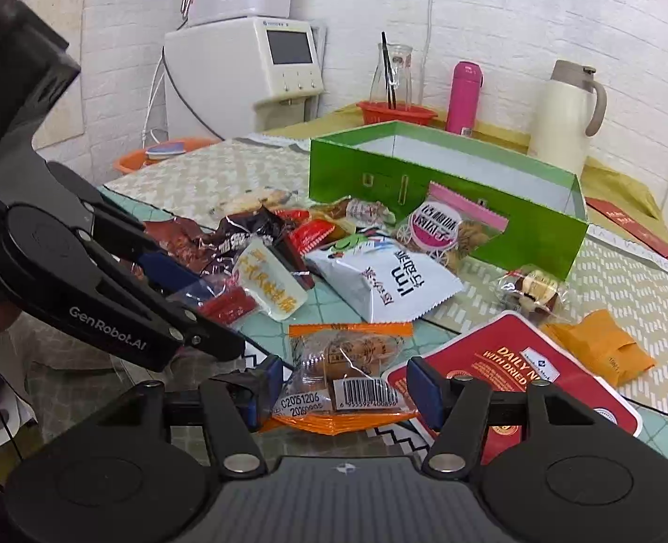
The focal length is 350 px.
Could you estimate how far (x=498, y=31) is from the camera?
599 mm

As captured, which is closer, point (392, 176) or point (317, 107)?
point (392, 176)

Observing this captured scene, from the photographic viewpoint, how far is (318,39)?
0.830 m

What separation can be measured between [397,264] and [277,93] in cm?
68.3

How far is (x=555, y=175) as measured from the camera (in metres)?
0.387

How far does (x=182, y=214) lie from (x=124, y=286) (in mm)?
241

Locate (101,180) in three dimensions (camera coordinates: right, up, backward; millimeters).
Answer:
(-745, 291, -913)

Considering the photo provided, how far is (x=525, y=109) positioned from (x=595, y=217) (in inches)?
14.06

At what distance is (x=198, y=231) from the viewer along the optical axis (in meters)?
0.285

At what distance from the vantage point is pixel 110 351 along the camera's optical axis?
0.108 m

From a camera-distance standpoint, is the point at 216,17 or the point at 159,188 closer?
the point at 159,188

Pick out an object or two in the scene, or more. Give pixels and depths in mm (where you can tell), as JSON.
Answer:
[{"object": "table", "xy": [196, 182], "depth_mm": 420}, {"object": "orange basin", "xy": [158, 154], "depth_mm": 753}, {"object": "white machine", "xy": [271, 65], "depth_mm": 714}, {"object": "clear glass carafe", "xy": [396, 78]}, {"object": "pink flask", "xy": [464, 96], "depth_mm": 652}, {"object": "cream jug", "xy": [564, 112], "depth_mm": 527}]

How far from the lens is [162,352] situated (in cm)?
12.2

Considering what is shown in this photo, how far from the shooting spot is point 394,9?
0.694 metres

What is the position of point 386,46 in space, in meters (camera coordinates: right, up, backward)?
(0.109, 0.484, -0.632)

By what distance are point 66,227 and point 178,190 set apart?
302mm

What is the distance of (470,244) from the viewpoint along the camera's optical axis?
0.842 feet

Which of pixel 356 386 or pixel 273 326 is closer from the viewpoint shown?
pixel 356 386
